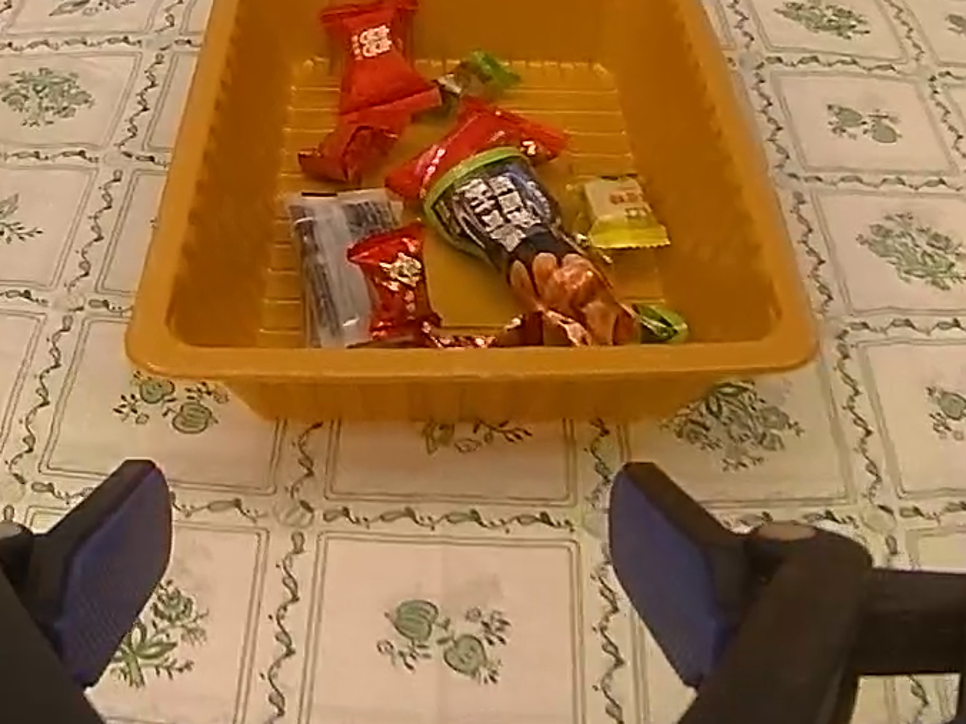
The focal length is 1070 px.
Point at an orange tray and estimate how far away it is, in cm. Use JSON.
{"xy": [598, 19], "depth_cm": 51.0}
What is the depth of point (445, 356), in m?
0.312
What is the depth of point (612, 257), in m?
0.424
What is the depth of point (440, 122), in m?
0.488
